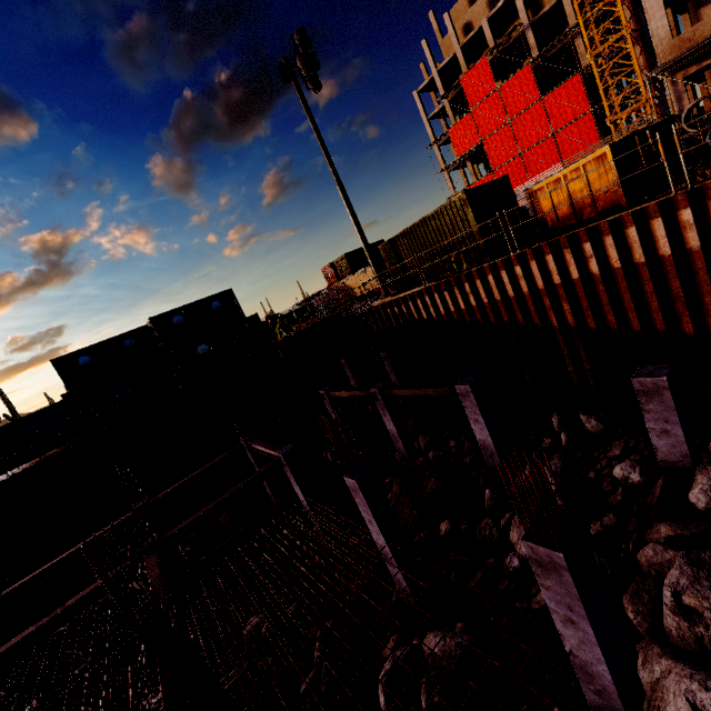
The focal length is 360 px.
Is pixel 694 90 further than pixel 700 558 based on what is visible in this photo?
Yes

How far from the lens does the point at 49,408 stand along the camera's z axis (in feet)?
61.9

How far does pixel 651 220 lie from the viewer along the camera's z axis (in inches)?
328

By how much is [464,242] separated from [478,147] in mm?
49722

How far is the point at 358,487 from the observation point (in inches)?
349

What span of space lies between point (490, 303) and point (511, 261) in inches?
64.8

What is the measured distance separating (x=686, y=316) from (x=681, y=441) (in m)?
3.12

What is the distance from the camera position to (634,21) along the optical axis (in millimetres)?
26516

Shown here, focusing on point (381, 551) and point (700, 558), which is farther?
point (381, 551)

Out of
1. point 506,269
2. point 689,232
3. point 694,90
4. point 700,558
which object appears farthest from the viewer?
point 694,90

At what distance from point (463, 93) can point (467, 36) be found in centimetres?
666

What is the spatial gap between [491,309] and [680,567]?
831 centimetres

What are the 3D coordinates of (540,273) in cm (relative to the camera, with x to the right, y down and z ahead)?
(556, -246, 1070)

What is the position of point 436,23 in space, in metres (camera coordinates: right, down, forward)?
(11.29, -46.47, 49.81)

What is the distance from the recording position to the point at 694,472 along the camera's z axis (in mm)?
7684

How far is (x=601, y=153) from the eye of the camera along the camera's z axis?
925cm

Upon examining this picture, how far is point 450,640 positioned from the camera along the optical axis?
7.90m

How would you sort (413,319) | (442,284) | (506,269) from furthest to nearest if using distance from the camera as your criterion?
(413,319)
(442,284)
(506,269)

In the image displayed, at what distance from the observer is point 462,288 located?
13.1 m

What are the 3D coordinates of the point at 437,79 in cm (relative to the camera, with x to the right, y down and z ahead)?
(1127, -3810, 4906)

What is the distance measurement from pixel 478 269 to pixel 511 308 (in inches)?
68.4

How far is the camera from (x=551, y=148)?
41.2 m

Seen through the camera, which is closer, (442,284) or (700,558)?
(700,558)
